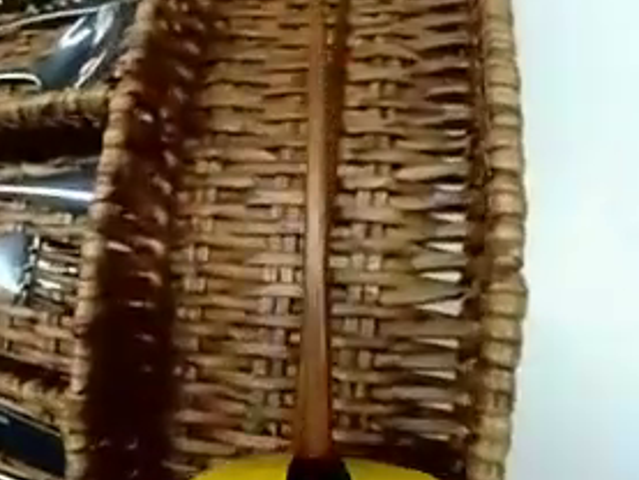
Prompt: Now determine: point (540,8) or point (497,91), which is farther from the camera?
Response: Point (540,8).

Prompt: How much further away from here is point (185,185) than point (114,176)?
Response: 1.2 inches.

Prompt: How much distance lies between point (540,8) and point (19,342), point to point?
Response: 9.0 inches.

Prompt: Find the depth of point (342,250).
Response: 5.5 inches.

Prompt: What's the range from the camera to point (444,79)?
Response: 5.7 inches.

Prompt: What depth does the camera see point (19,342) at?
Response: 6.2 inches.

